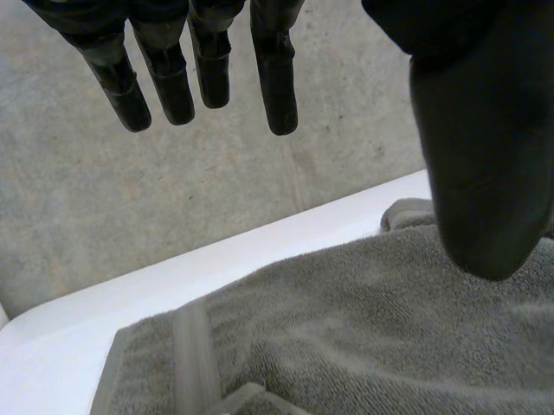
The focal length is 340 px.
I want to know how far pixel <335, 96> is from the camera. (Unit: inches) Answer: 27.7in, roughly.
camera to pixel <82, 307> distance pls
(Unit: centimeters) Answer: I'd estimate 54.7cm.
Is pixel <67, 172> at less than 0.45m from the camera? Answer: Nope.
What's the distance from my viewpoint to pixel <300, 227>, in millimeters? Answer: Looks like 636mm.
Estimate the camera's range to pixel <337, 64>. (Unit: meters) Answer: I'd estimate 0.693m.
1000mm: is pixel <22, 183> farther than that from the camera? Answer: Nope.
